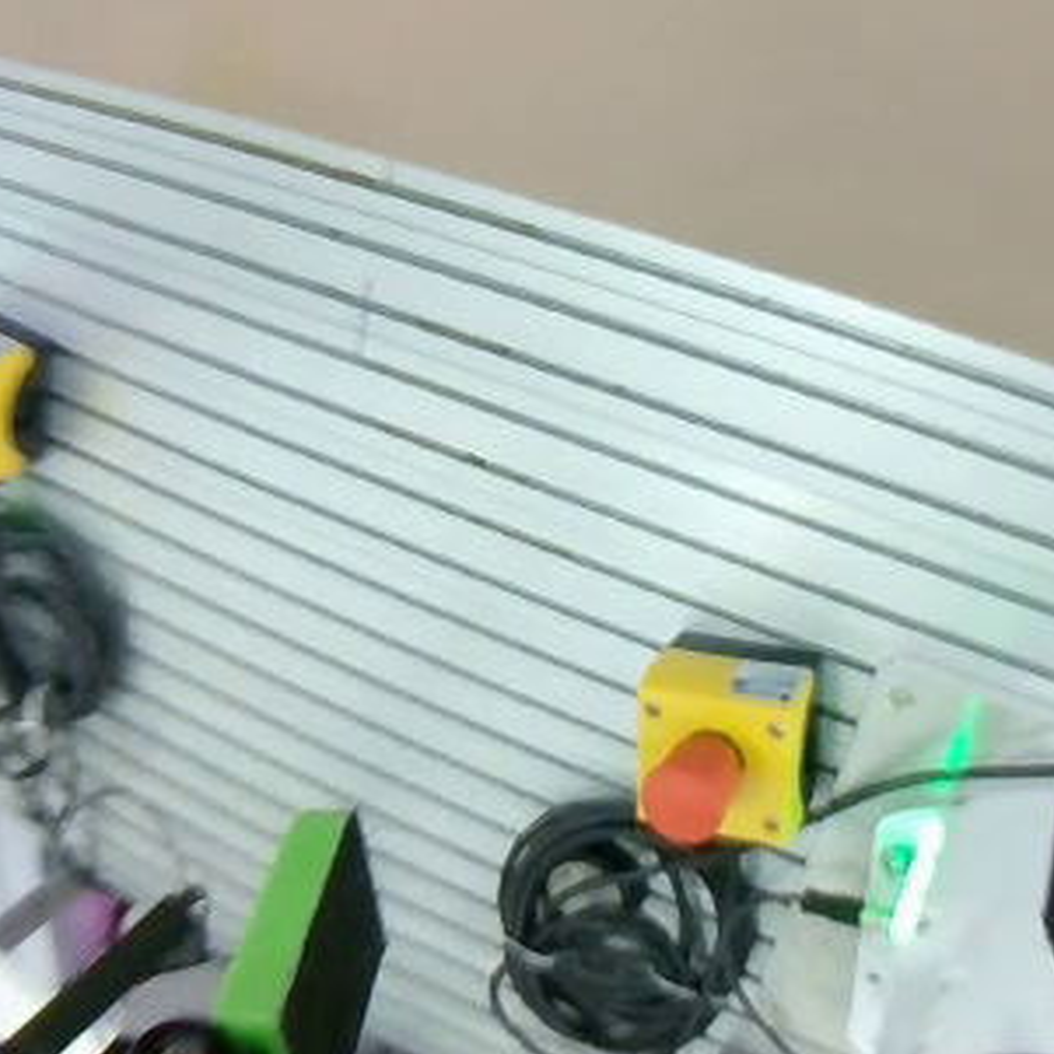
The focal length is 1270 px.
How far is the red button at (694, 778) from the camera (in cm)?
55.6
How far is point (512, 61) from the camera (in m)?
0.404
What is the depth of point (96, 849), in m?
0.836
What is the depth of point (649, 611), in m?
0.615
